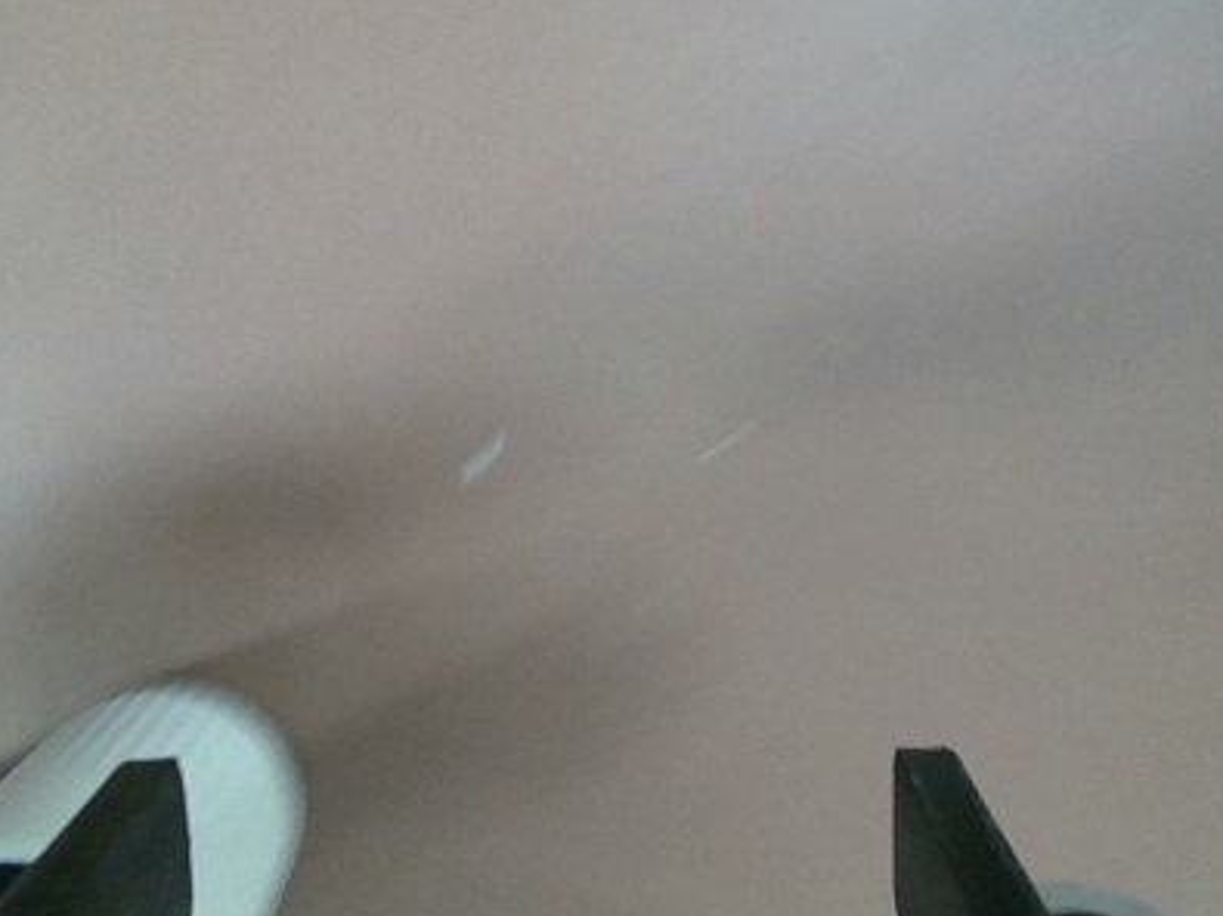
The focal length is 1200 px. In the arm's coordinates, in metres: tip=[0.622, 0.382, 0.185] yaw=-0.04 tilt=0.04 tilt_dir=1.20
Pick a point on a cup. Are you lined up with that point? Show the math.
Cup: at (249, 809)
Where the gripper would land: (571, 500)
Offset right in the image ~ -0.089 m
Offset up in the image ~ -0.080 m
Image right, in the arm's axes = (cos(yaw), sin(yaw)) = (cos(-0.04), sin(-0.04)) = (0.999, -0.040)
Image up, in the arm's axes = (-sin(yaw), cos(yaw)) = (0.040, 0.999)
Move = offset right * image right + offset up * image up = -0.089 * (0.999, -0.040) + (-0.080) * (0.040, 0.999) = (-0.092, -0.076) m
Target = tip + move = (0.622, 0.382) + (-0.092, -0.076) = (0.530, 0.306) m
Distance to move = sqrt((-0.092)**2 + (-0.076)**2) = 0.119 m
Lined up (within 0.02 m)? 0.119 >= 0.02, so no
